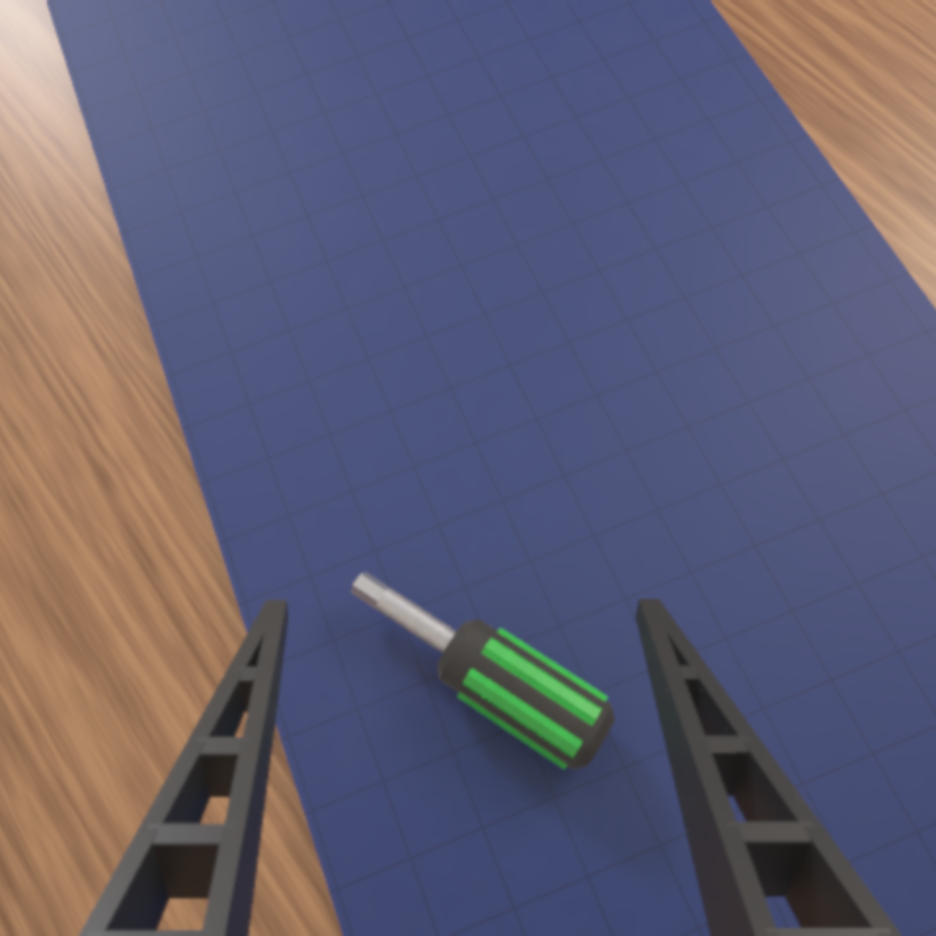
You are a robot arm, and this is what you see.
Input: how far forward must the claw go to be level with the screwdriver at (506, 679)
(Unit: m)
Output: 0.048 m
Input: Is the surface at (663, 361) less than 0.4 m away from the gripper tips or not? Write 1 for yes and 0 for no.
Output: 1
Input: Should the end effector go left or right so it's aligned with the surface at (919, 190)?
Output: right
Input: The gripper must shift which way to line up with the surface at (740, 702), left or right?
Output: right
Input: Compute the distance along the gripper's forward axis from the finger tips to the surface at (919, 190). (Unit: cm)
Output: 21.0 cm
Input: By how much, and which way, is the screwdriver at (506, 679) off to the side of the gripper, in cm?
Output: right: 1.7 cm
